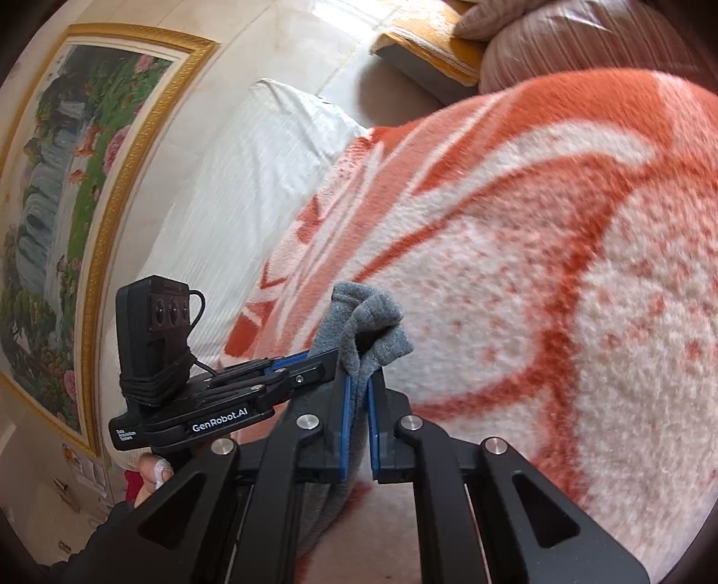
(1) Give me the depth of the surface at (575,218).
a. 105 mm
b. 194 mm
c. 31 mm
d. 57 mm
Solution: a
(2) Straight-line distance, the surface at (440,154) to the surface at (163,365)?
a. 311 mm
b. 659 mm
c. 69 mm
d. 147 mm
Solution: a
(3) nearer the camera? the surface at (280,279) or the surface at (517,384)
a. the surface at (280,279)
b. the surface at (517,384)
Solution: b
